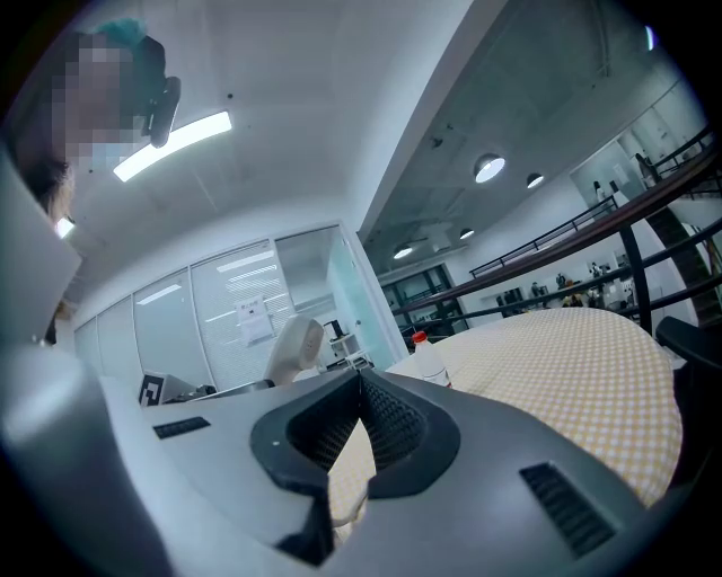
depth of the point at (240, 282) 1.72m
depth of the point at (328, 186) 2.33m
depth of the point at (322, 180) 2.32m
